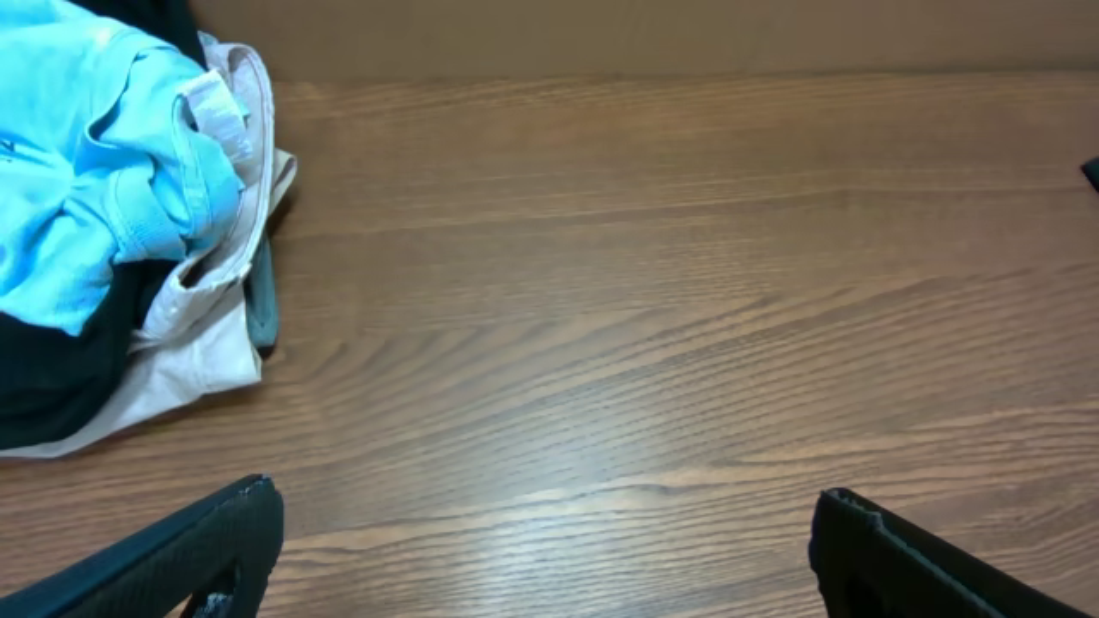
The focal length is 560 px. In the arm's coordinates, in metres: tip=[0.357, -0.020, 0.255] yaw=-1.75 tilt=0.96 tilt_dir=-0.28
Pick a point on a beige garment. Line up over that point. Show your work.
Beige garment: at (217, 327)
Spot straight below the gripper: (480, 580)
Error right in the picture ≈ -0.156 m
Error up in the picture ≈ 0.123 m
Picture right, in the arm's axes = (cos(yaw), sin(yaw)) = (cos(-1.75), sin(-1.75)) = (-0.178, -0.984)
Picture up, in the arm's axes = (-sin(yaw), cos(yaw)) = (0.984, -0.178)
Move = error right × picture right + error up × picture up = -0.156 × (-0.178, -0.984) + 0.123 × (0.984, -0.178) = (0.149, 0.132) m
Goal = tip + move = (0.357, -0.020) + (0.149, 0.132) = (0.506, 0.112) m
Distance to move = √(0.149² + 0.132²) = 0.199 m
Lined up before moving (within 0.02 m)? 0.199 ≥ 0.02, so no
